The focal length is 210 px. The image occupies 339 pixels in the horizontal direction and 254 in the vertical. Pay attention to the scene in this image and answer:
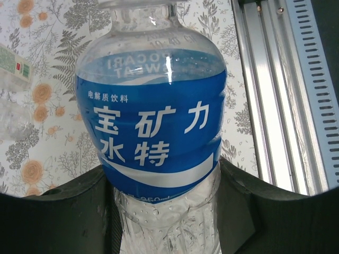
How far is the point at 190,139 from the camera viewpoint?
0.068m

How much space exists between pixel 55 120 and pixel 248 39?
374 mm

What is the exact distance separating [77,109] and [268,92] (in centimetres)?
33.1

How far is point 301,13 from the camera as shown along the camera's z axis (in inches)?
14.01

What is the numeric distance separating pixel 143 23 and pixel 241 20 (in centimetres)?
37.0

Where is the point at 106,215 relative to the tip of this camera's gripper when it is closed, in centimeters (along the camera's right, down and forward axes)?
(-2.9, 2.1, -5.6)

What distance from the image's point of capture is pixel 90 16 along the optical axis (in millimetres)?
416

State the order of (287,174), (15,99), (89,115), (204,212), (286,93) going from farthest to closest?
1. (15,99)
2. (286,93)
3. (287,174)
4. (204,212)
5. (89,115)

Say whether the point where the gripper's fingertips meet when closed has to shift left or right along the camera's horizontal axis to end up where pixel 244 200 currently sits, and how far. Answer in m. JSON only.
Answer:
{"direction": "right", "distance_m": 0.025}

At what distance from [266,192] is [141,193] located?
0.045 m

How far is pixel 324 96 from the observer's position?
0.322m

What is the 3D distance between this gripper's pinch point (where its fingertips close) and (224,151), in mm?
199

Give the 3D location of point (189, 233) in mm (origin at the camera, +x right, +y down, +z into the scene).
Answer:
(10, 47, 91)

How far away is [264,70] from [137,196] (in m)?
0.340

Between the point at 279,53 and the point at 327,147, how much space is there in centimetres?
16.9

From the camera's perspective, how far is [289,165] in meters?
0.309

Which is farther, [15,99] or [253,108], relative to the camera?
[15,99]

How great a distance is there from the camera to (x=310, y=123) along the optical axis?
1.041 ft

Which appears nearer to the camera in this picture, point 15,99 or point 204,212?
point 204,212

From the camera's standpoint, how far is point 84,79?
0.067 metres

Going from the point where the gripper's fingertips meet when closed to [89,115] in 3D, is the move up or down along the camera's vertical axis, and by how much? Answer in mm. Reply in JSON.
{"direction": "up", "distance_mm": 23}

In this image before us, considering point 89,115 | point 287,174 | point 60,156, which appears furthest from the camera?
point 60,156

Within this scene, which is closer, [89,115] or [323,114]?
[89,115]

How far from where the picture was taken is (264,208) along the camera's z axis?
0.054 m

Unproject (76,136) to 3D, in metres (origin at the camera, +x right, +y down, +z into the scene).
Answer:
(-0.159, 0.017, 0.364)

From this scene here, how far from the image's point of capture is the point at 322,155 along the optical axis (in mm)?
306

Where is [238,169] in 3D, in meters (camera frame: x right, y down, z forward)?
(0.035, 0.021, 0.103)
